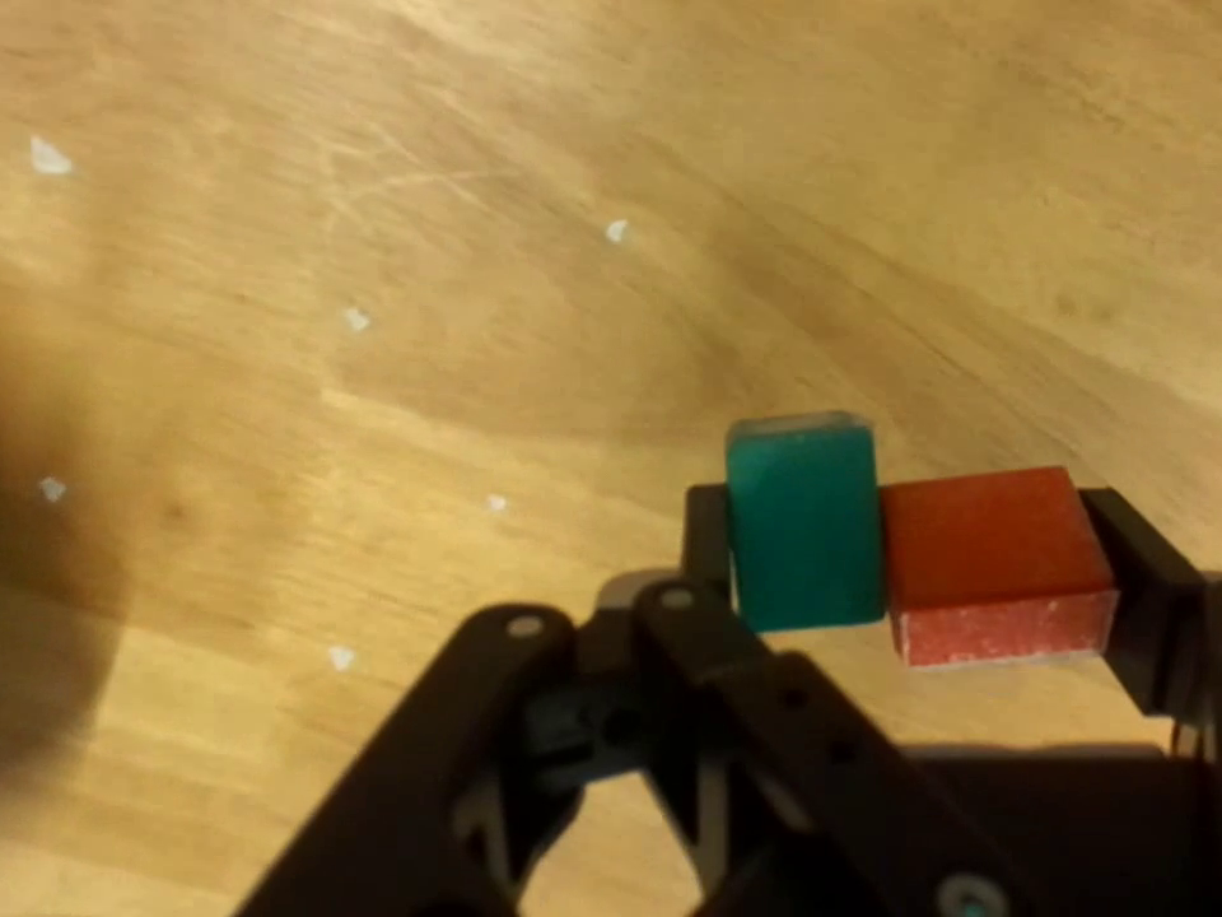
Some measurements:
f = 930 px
Which is nearer the left edge of the frame, the green block at (802,479) or the red block at (994,558)?
(a) the red block
(b) the green block
(b)

Would a person facing the camera see the red block at (994,558) to the left of the green block at (802,479)?
(a) no
(b) yes
(b)

